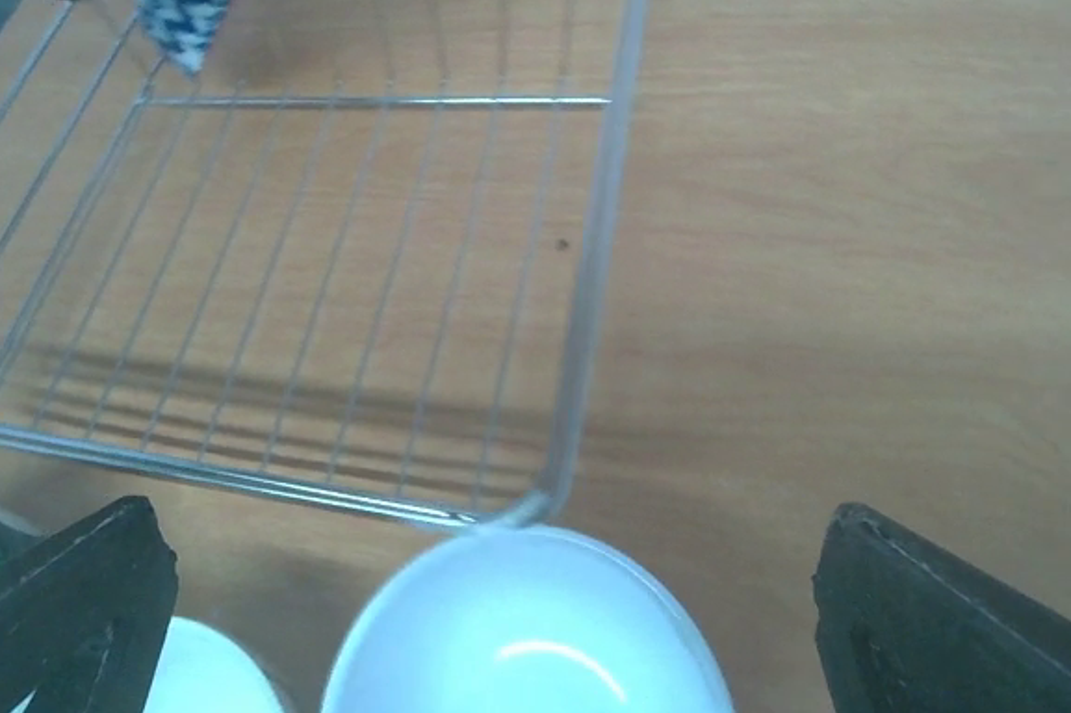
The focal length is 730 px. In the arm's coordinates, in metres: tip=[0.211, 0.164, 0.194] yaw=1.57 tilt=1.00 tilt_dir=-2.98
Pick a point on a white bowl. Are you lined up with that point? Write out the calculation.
White bowl: at (528, 632)
Going straight down, the gripper lands at: (620, 641)
Gap right in the picture ≈ -0.031 m
Gap up in the picture ≈ 0.004 m
Picture right, in the arm's axes = (cos(yaw), sin(yaw)) = (cos(1.57), sin(1.57)) = (0.001, 1.000)
Picture up, in the arm's axes = (-sin(yaw), cos(yaw)) = (-1.000, 0.001)
Move = gap right × picture right + gap up × picture up = -0.031 × (0.001, 1.000) + 0.004 × (-1.000, 0.001) = (-0.004, -0.031) m
Target = tip + move = (0.211, 0.164) + (-0.004, -0.031) = (0.207, 0.133) m
Length of the move = √((-0.004)² + (-0.031)²) = 0.031 m
Lined up (within 0.02 m)? 0.031 ≥ 0.02, so no
